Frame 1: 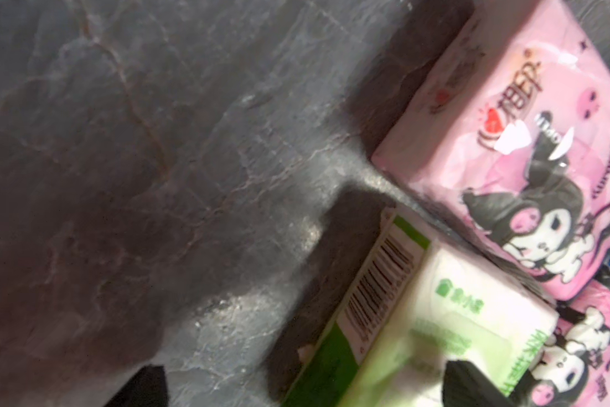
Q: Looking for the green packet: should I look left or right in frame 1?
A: right
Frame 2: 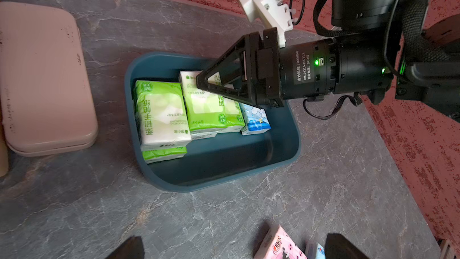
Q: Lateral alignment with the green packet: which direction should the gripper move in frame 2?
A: left
